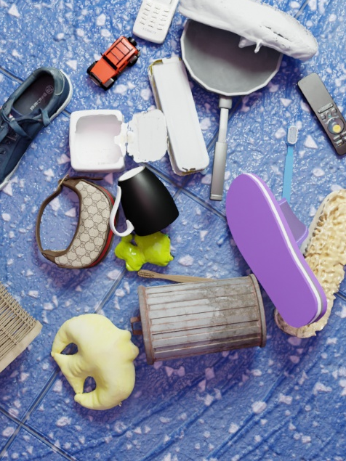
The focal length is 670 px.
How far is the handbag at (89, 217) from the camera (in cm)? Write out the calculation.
Edges: (74, 177), (74, 269)
Actual size parallel to the image plane ≈ 15.9 cm
Apparent size = 269 - 177 = 92 px
Distance from the camera = focal length * actual size / apparent size = 670 * 15.9 / 92 = 115.8 cm
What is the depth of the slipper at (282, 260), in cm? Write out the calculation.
Edges: (235, 178), (322, 316)
Actual size parallel to the image plane ≈ 27.1 cm
Apparent size = sqrt((322 - 235)^2 + (316 - 178)^2) = 163 px
Distance from the camera = focal length * actual size / apparent size = 670 * 27.1 / 163 = 111.4 cm
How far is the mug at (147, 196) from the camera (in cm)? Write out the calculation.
Edges: (141, 164), (141, 236)
Actual size parallel to the image plane ≈ 12.1 cm
Apparent size = 236 - 164 = 72 px
Distance from the camera = focal length * actual size / apparent size = 670 * 12.1 / 72 = 112.6 cm
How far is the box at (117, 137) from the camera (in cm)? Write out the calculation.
Edges: (69, 141), (167, 140)
Actual size parallel to the image plane ≈ 16.9 cm
Apparent size = sqrt((167 - 69)^2 + (141 - 140)^2) = 98 px
Distance from the camera = focal length * actual size / apparent size = 670 * 16.9 / 98 = 115.5 cm
